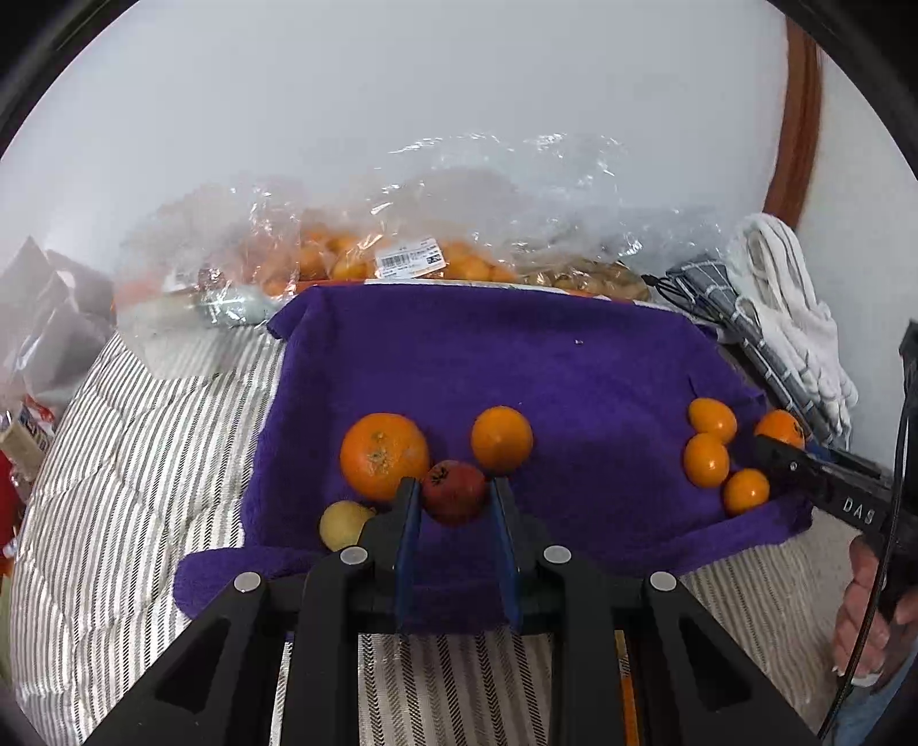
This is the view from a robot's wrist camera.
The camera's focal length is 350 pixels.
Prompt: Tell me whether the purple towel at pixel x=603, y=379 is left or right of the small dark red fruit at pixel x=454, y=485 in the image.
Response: Right.

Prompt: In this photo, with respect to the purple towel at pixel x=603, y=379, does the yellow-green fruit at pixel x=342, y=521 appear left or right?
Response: Left.

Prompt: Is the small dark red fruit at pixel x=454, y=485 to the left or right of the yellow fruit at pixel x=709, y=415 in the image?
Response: Left.

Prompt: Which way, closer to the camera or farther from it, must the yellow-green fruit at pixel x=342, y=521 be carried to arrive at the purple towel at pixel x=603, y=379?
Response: Farther.

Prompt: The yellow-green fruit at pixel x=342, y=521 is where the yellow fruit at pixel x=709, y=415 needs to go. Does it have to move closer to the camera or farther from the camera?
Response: Closer.

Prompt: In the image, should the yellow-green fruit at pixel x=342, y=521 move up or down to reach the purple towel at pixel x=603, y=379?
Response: Up.

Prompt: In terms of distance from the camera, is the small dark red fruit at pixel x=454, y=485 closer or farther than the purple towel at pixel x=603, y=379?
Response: Closer.

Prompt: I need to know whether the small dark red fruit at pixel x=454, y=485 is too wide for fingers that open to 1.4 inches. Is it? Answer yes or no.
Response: No.

